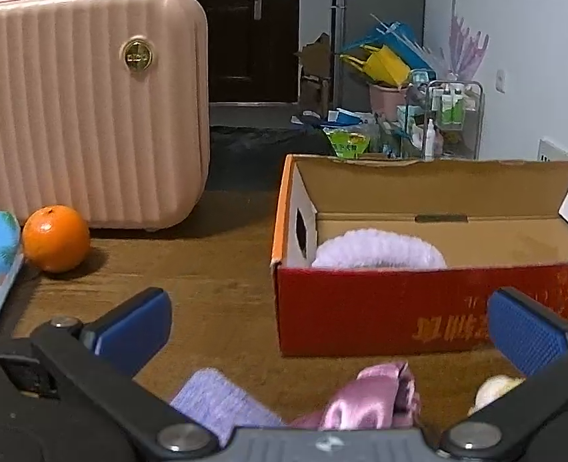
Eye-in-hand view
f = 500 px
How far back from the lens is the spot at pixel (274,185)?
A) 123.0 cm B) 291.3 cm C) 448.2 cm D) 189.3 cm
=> A
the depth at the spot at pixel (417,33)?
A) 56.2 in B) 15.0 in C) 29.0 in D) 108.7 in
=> D
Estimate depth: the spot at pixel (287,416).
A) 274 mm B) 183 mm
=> A
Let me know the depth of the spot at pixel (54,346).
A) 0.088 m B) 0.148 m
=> A
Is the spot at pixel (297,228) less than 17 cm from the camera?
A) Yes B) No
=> B
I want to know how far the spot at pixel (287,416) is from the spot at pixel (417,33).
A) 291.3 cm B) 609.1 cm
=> A
